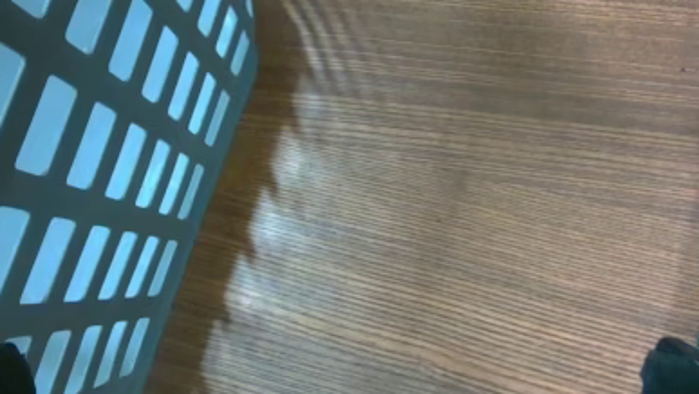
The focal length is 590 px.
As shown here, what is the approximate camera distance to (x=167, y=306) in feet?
1.014

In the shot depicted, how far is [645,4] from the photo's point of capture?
0.980 ft

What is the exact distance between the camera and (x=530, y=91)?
302 millimetres

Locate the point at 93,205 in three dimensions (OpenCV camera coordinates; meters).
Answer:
(-0.094, 0.003, 0.214)

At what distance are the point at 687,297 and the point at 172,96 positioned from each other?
0.818ft

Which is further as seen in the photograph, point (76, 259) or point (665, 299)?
point (665, 299)

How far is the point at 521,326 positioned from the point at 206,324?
0.526 feet

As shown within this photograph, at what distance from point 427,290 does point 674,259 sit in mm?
115

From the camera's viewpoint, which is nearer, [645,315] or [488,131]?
[645,315]

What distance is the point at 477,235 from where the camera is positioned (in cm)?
29.4

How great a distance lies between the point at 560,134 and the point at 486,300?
0.091 m

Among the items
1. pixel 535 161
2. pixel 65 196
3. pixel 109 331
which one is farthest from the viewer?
pixel 535 161

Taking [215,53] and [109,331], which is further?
[215,53]

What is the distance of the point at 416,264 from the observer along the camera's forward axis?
0.976 feet

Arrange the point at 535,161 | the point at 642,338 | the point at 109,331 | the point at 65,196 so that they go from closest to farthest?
1. the point at 65,196
2. the point at 109,331
3. the point at 642,338
4. the point at 535,161

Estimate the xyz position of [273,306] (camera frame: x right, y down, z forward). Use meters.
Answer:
(-0.040, 0.057, 0.309)

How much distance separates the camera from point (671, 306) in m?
0.271

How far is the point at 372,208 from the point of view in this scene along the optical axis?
308mm

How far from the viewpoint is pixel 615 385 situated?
0.269 m

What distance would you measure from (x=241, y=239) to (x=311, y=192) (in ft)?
0.151

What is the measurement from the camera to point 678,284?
0.272 m

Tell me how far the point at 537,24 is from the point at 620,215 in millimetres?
108

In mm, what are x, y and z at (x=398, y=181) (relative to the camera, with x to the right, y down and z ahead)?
(25, -8, 308)
